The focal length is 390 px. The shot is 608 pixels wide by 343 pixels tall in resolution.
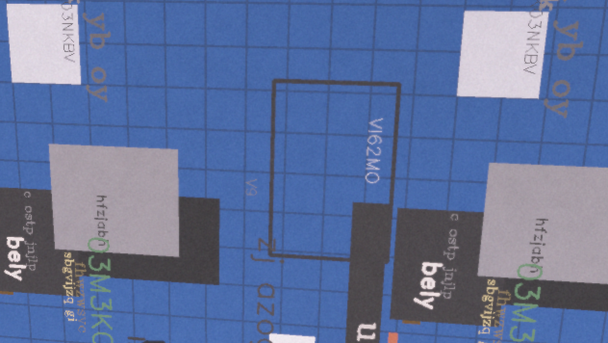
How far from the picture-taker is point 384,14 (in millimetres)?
138

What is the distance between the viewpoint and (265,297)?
15.7 centimetres

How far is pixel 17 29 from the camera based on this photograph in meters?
0.149

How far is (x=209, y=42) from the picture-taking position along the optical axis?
0.144 metres

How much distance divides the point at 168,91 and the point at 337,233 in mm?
84

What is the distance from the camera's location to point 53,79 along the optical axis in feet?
0.495

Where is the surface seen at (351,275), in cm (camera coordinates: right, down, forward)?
(1.9, 4.0, 15.3)

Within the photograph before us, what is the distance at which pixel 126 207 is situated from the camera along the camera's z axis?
0.512 feet

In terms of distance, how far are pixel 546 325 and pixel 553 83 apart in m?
0.090

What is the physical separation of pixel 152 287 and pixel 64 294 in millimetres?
38

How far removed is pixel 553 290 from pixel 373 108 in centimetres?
9.6

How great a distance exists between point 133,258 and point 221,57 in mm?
88

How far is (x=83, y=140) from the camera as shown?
0.154 m

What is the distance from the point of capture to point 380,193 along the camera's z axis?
0.147 meters

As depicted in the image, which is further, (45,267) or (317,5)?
(45,267)

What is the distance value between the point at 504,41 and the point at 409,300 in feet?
0.329

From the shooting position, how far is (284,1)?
0.140 metres

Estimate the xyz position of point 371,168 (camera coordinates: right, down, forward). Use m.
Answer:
(0.025, -0.001, 0.146)

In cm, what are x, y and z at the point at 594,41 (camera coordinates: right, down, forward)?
(9.9, -4.4, 13.4)
